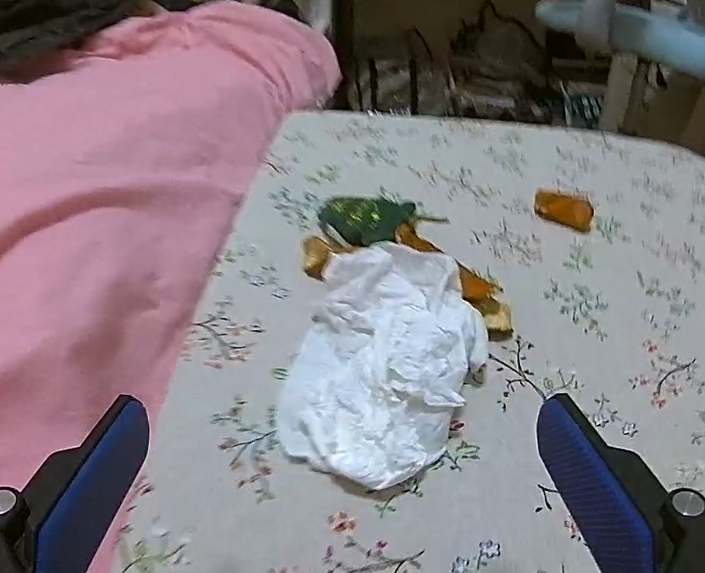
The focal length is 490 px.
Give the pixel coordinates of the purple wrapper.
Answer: There isn't a purple wrapper in this view.
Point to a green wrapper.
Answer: (367, 217)
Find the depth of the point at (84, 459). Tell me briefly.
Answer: Looks like 8.0 cm.
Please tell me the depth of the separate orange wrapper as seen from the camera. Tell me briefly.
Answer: Somewhere near 35.4 cm.
